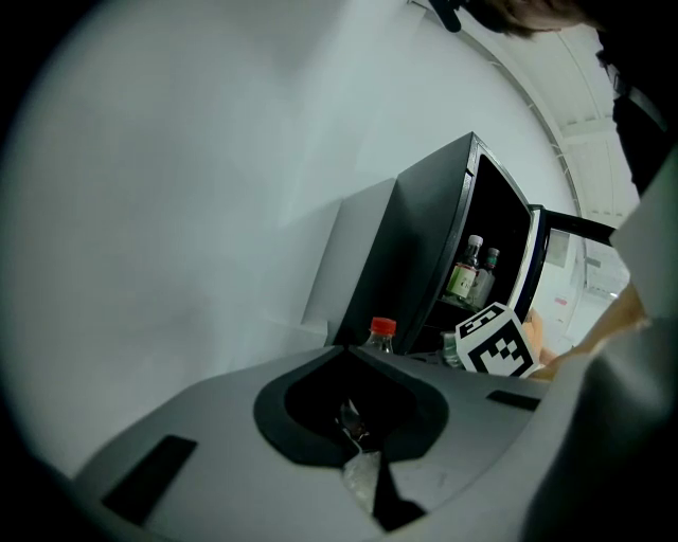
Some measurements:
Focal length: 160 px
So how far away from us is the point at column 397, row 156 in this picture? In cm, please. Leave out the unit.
54
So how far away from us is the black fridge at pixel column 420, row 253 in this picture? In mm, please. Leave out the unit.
325
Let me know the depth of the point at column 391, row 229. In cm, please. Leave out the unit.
49
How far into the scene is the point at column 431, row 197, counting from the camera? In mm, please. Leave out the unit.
330
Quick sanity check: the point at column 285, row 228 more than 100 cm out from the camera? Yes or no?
No.
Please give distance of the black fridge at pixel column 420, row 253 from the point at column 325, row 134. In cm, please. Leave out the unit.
47
